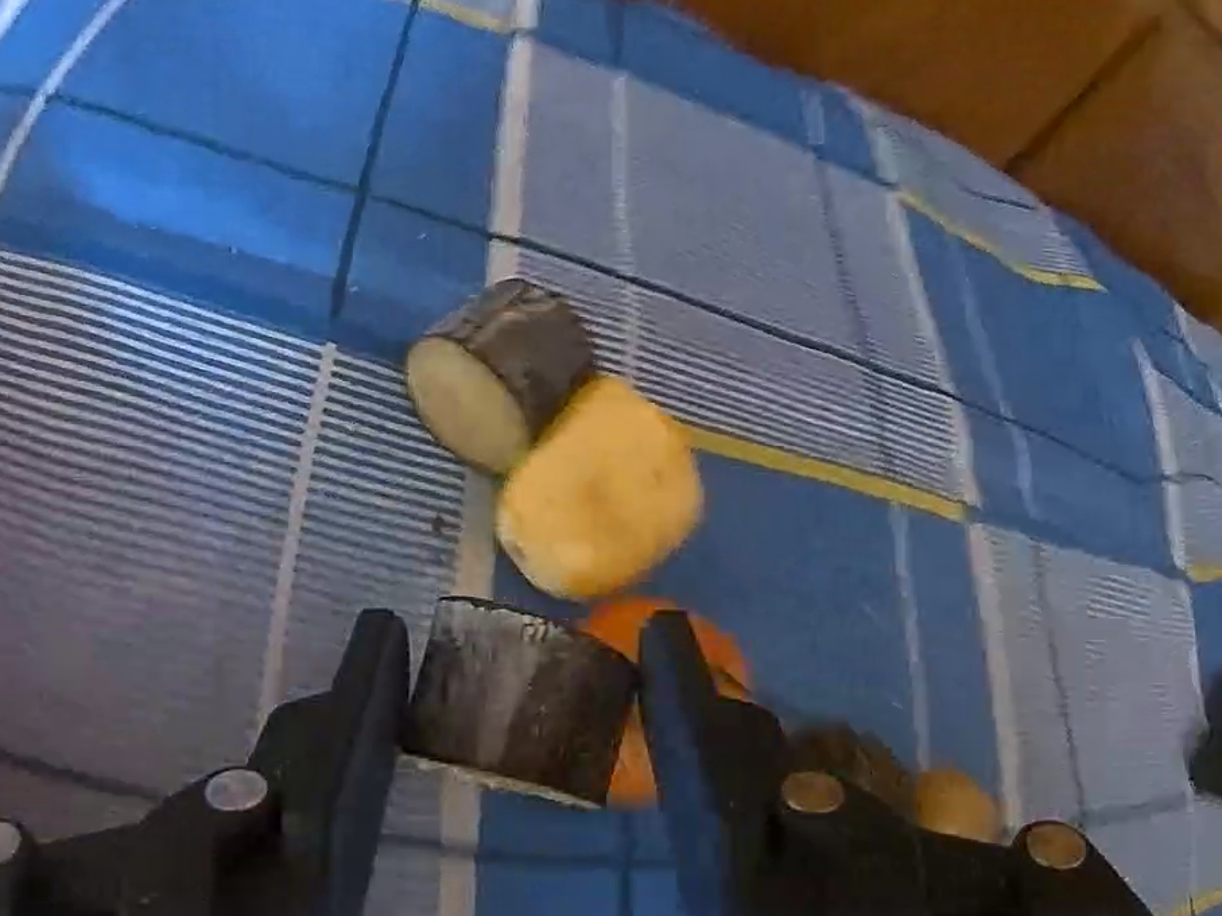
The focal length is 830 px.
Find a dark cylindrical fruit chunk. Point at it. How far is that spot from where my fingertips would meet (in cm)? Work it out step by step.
Where the fingertips would meet: at (517, 629), depth ≈ 13.1 cm
Dark cylindrical fruit chunk: at (522, 701), depth ≈ 10.5 cm
Ahead = object depth − fingertip depth = 10.5 − 13.1 = -2.6 cm
Right of the fingertips ≈ 0.1 cm
Down from the fingertips ≈ 0.3 cm
Total distance = √(ahead² + right² + down²) = √((-2.6)² + 0.1² + 0.3²) = 2.6 cm
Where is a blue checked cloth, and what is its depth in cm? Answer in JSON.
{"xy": [162, 154], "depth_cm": 19.5}
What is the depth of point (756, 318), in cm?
25.5
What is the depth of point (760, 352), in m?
0.248
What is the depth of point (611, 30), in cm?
31.0
